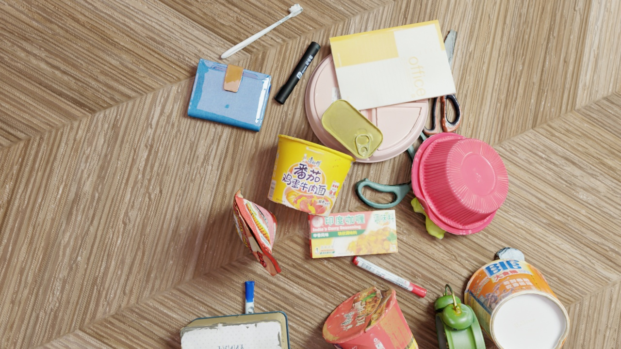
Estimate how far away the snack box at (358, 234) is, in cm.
79.6
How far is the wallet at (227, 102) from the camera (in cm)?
79.2
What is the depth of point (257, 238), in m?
0.652
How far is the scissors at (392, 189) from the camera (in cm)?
82.2
